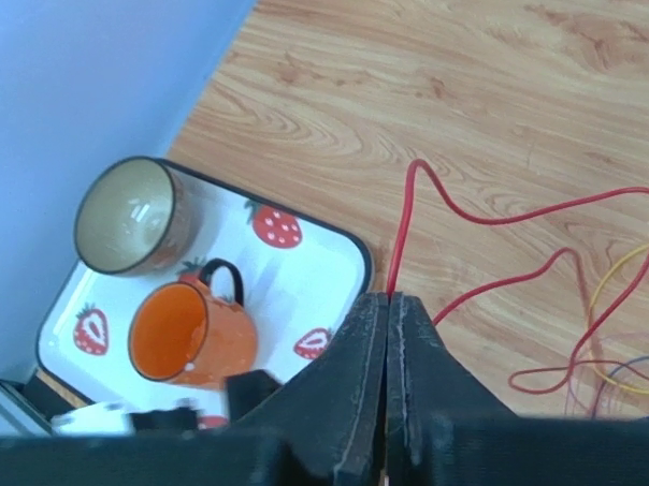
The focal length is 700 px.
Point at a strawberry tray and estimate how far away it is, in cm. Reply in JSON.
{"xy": [306, 265], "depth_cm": 67.9}
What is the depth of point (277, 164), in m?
0.745
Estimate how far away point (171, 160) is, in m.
0.809
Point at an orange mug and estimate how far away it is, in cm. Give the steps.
Location: (192, 333)
Edges: (128, 346), (247, 313)
Size in pixels = √((247 - 128)² + (346 - 313)²) = 123 px
Real size ≈ 10.9 cm
Distance = focal length · real size / size in pixels = 700 · 10.9 / 123 = 62.0 cm
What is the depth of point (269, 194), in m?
0.735
